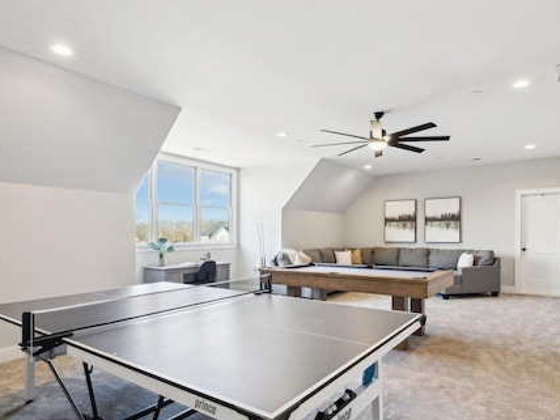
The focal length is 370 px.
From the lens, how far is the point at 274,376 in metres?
1.25

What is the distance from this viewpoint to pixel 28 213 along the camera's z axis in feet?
12.7

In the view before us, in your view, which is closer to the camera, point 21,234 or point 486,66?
point 486,66

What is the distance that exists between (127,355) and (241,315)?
780mm

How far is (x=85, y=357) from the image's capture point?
159cm

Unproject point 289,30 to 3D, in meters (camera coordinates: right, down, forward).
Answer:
(0.08, -1.24, 2.67)

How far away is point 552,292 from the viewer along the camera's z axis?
6524 millimetres

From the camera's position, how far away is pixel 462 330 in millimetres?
4313

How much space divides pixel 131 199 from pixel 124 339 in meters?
3.30

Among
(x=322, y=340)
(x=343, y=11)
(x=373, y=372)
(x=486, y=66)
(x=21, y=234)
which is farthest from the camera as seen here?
(x=21, y=234)

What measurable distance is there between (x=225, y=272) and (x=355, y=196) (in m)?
4.01

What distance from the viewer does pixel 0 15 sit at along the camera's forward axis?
2.61 metres

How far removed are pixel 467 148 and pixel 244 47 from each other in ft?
15.2

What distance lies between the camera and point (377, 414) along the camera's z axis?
2036 mm

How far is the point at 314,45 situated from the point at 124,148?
2485mm

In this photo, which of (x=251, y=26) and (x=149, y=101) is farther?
(x=149, y=101)

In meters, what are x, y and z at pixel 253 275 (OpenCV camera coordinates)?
(-0.53, 1.37, 7.49)

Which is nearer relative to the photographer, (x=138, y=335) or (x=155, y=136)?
(x=138, y=335)

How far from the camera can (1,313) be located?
224cm

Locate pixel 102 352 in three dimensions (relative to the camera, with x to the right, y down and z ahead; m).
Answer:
(-0.72, 0.59, 1.52)

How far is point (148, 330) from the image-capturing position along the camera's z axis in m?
1.87

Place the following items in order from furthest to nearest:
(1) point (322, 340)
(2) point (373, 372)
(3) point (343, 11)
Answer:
(3) point (343, 11), (2) point (373, 372), (1) point (322, 340)

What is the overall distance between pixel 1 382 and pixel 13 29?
8.94 feet
